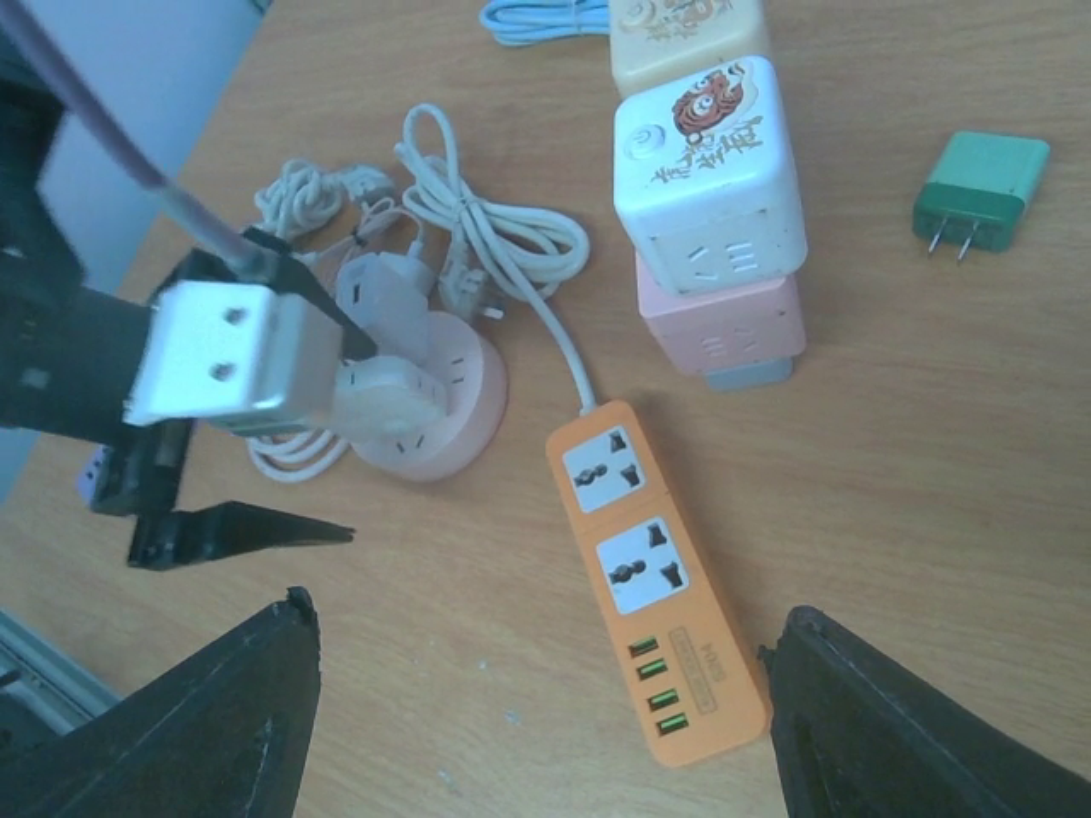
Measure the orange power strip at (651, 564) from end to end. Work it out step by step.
Real size ≈ 15.5 cm
Endpoints: (596, 411), (719, 750)
Apparent size = √((719 - 596)² + (750 - 411)²) = 361 px
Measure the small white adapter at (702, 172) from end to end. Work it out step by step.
Real size ≈ 7.4 cm
Endpoints: (683, 78), (725, 287)
Apparent size = √((725 - 683)² + (287 - 78)²) = 213 px
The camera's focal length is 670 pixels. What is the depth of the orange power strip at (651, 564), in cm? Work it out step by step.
Distance from the camera = focal length · real size / apparent size = 670 · 15.5 / 361 = 28.8 cm
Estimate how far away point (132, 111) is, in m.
0.69
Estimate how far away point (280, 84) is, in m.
0.67
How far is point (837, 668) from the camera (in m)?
0.07
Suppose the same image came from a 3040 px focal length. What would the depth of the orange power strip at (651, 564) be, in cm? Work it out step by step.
Distance from the camera = focal length · real size / apparent size = 3040 · 15.5 / 361 = 130.5 cm
